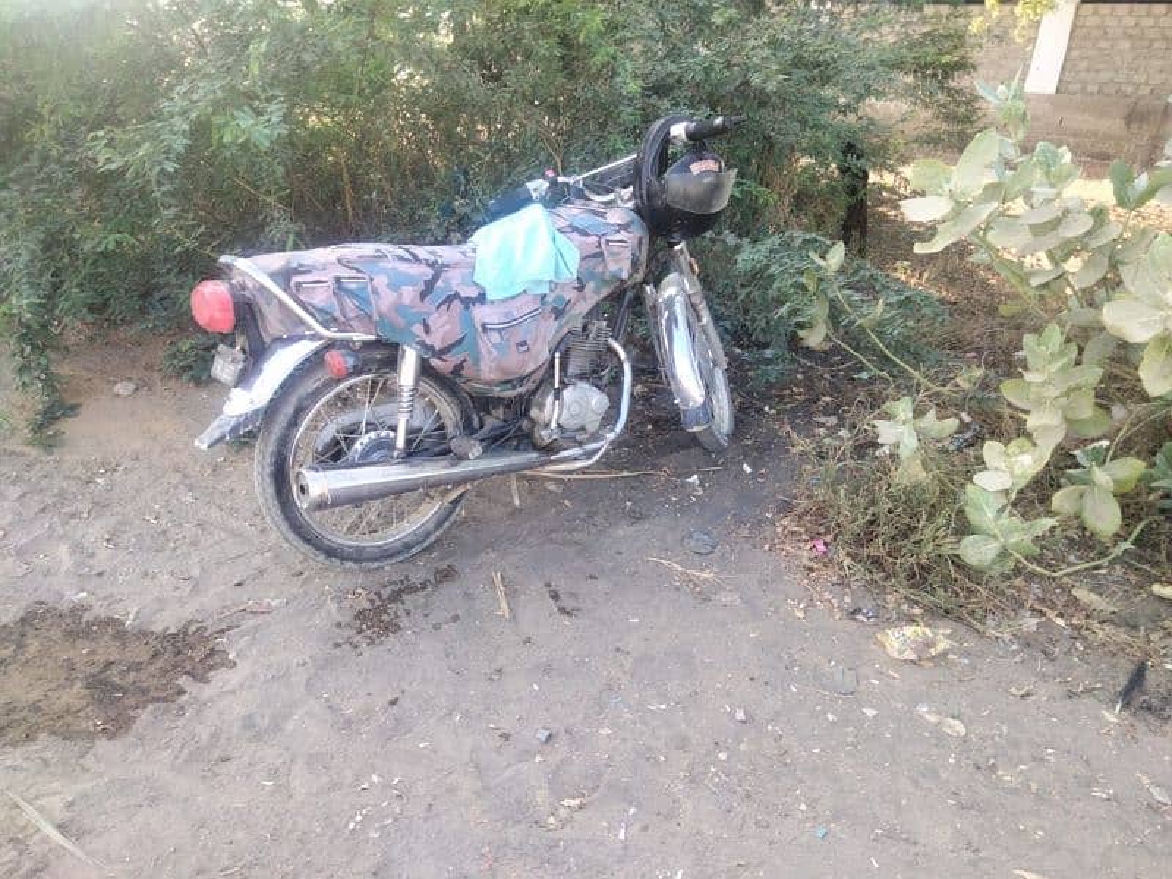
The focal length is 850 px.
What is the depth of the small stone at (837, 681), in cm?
257.2
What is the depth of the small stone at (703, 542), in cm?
314.5
